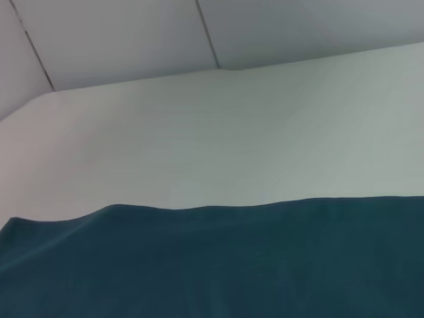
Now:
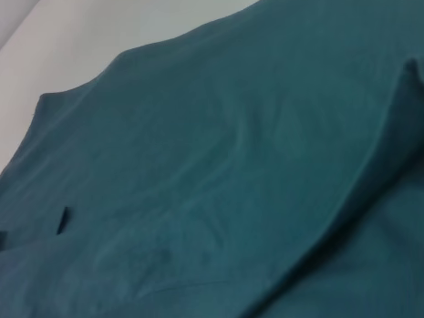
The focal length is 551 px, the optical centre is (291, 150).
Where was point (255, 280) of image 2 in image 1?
out of view
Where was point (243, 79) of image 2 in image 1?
[243, 297]
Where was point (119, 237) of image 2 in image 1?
out of view
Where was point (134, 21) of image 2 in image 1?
[134, 167]
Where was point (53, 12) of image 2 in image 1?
[48, 117]
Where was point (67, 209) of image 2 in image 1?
out of view
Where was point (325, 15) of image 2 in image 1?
[344, 255]
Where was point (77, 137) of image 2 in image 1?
[38, 292]
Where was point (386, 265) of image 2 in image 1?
out of view
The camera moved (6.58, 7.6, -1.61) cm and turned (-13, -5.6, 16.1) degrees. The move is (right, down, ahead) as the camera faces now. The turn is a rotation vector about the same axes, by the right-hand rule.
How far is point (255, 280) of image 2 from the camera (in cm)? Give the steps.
Same point in image 1: out of view, so can't triangulate
Depth ≈ 30.3 cm
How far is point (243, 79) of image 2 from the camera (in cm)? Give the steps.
Same point in image 1: (243, 297)
Lens distortion: small
With the camera's turn undone = (243, 297) rotated by (13, 5.6, -16.1) degrees = (321, 170)
Parallax in y = 170 − 79 = 91 px
Pixels from centre = 170 − 150 = 20 px
Depth = (focal length × move down − pixels from centre × move ahead) ÷ parallax = (551 × 7.6 − 20 × (-1.61)) ÷ 91 = (4187.6 − (-32.2)) ÷ 91 = 4219.8 ÷ 91 = 46.4 cm
